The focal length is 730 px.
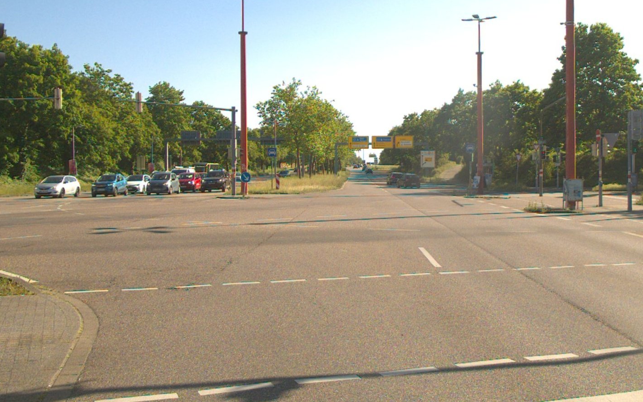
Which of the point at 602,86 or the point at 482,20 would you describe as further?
the point at 602,86

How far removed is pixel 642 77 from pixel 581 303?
6254cm

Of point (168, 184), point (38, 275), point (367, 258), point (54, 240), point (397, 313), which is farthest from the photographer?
point (168, 184)

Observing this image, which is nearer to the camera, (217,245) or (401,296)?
(401,296)

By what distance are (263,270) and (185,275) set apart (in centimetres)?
128

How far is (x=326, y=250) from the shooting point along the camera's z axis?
1469cm

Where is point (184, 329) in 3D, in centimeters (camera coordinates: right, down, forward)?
(-139, 124, 759)

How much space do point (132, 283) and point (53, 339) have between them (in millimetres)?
3542

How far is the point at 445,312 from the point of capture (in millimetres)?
8376

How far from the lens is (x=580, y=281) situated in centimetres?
1079

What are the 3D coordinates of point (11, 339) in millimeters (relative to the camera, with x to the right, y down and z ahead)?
(-2887, 1225, 7040)

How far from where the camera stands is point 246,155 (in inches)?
1895

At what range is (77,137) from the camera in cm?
7458

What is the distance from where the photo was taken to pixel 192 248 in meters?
15.1

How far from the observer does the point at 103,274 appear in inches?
452

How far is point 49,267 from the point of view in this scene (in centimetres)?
1227

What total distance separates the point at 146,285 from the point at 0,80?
2325 inches

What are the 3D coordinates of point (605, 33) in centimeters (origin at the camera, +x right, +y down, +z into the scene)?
(2563, -1431, 6447)

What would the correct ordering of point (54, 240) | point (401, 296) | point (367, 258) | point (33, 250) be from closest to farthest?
1. point (401, 296)
2. point (367, 258)
3. point (33, 250)
4. point (54, 240)

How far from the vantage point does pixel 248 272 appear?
1171 cm

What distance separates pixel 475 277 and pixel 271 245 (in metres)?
5.50

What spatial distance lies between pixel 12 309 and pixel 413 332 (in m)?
4.70

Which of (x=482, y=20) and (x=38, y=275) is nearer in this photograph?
(x=38, y=275)
